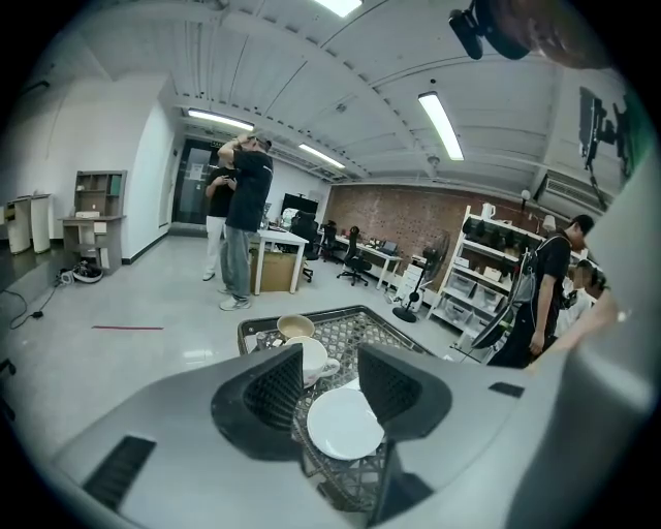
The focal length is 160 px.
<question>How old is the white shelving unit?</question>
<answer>Can't tell its age from a photo.</answer>
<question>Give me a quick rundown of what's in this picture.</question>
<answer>A fisheye view past dark gripper jaws shows dishes in a dark rack, with several people, desks, shelves and a brick wall in the room behind.</answer>
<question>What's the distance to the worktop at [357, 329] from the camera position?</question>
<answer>About 64 cm</answer>
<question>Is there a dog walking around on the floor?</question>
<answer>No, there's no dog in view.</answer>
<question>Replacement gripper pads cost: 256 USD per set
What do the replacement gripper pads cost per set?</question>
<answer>256 USD</answer>
